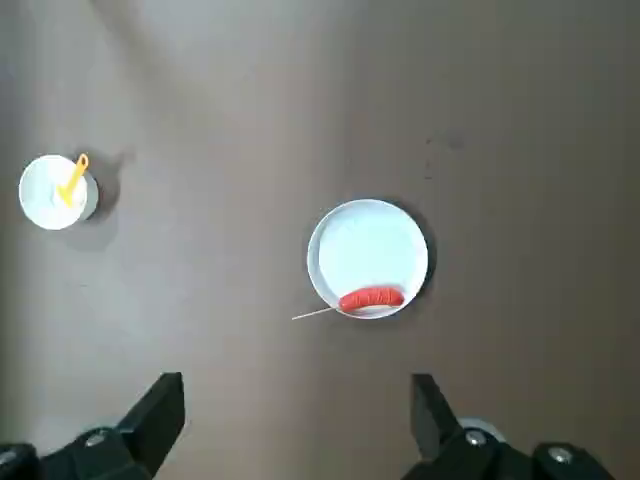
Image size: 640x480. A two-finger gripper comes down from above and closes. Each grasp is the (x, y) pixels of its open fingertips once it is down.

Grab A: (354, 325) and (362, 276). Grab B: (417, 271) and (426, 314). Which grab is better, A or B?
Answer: A

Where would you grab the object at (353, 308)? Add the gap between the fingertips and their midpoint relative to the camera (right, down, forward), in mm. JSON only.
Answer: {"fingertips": [[357, 281], [395, 318]], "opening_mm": 82, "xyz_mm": [86, 91, 605]}

